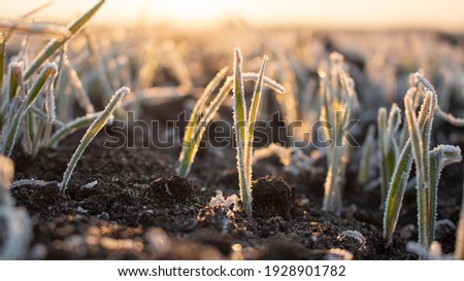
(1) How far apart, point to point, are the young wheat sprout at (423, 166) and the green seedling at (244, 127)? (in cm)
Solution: 9.4 cm
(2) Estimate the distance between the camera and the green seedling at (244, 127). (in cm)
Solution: 42.7 cm
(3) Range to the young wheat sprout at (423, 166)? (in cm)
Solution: 40.7 cm
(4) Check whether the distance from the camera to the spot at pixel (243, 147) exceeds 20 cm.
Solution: yes
